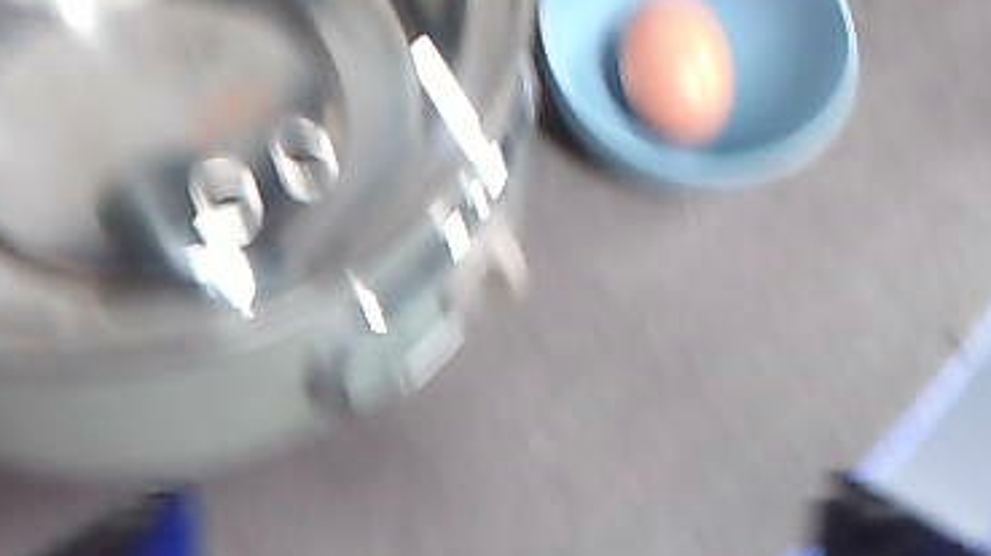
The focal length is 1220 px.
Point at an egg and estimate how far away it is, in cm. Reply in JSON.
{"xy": [675, 52], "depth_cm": 46.6}
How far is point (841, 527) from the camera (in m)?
0.11
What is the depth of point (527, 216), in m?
0.47
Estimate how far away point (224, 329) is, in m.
0.31
